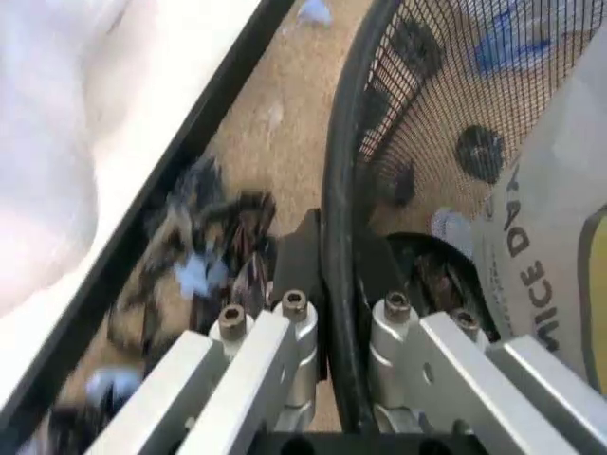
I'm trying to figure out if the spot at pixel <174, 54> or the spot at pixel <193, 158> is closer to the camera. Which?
The spot at pixel <174, 54>
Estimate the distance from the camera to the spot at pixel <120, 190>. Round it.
32 centimetres
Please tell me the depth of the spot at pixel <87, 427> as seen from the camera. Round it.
31 centimetres
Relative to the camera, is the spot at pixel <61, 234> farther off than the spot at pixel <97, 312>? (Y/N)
N
